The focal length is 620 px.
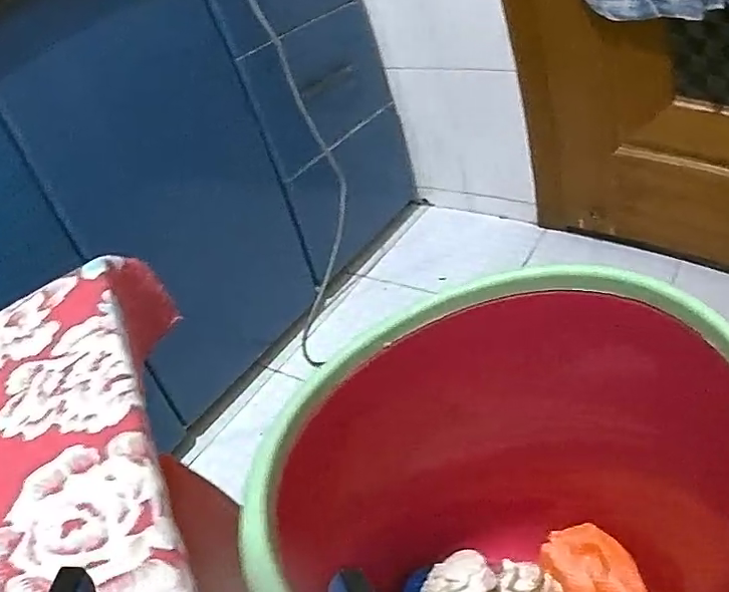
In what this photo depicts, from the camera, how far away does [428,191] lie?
1431mm

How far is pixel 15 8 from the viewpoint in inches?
24.54

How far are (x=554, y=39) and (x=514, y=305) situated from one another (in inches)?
33.51

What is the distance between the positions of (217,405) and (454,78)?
797mm

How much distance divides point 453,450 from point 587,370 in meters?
0.10

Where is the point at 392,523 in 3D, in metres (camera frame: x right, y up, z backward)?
(0.021, -0.143, -0.377)

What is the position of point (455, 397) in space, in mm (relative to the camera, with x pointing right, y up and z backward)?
(55, -58, -362)

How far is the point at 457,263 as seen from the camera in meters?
1.26

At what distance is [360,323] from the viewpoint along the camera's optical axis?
3.845ft

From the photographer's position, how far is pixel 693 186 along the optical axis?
101.7 cm

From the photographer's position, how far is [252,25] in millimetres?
948

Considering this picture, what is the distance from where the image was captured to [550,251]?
1232 millimetres

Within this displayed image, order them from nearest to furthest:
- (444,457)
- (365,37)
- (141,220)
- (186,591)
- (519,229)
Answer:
(186,591) < (444,457) < (141,220) < (365,37) < (519,229)

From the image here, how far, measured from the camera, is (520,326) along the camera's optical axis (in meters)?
0.34

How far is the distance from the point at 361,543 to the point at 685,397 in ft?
0.69

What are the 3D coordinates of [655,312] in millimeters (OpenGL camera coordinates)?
(151, -1, -294)

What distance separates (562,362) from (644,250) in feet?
3.13

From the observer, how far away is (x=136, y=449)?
0.876 feet

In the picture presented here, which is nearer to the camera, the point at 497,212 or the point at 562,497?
the point at 562,497

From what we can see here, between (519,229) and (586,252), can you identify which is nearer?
(586,252)

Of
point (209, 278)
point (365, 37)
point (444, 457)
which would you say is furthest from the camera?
point (365, 37)

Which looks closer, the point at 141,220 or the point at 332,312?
the point at 141,220

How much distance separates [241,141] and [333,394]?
0.75 m
